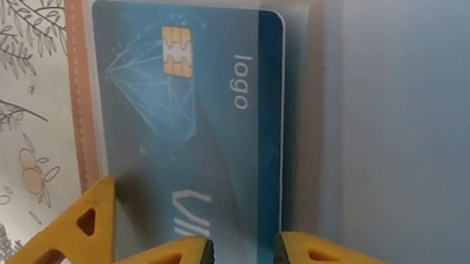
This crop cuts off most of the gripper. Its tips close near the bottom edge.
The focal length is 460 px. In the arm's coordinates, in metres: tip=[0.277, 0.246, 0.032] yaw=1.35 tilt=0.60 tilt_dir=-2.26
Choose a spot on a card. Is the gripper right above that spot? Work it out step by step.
Card: pixel (192, 74)
Going straight down, the gripper lands at: (264, 239)
Gap right in the picture ≈ -0.016 m
Gap up in the picture ≈ 0.035 m
Picture right, in the arm's axes = (cos(yaw), sin(yaw)) = (cos(1.35), sin(1.35)) = (0.219, 0.976)
Picture up, in the arm's axes = (-sin(yaw), cos(yaw)) = (-0.976, 0.219)
Move = gap right × picture right + gap up × picture up = -0.016 × (0.219, 0.976) + 0.035 × (-0.976, 0.219) = (-0.038, -0.008) m
Goal = tip + move = (0.277, 0.246) + (-0.038, -0.008) = (0.239, 0.238) m
Length of the move = √((-0.038)² + (-0.008)²) = 0.039 m
Lined up (within 0.02 m)? 0.039 ≥ 0.02, so no
